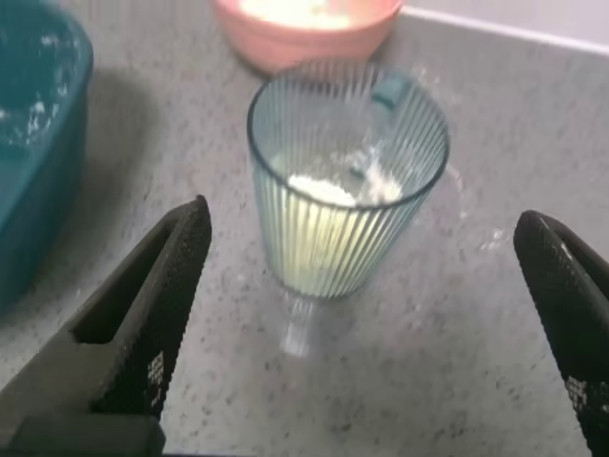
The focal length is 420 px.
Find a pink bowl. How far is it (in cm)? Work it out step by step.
Location: (273, 44)
Edges: (227, 36), (386, 36)
Size in the image = 386 - 227 = 159 px
True size ≈ 11.0 cm
Distance = focal length * true size / size in the image = 420 * 11.0 / 159 = 29.1 cm
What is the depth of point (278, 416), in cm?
21.5
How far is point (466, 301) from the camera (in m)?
0.262
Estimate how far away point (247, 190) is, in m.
0.282
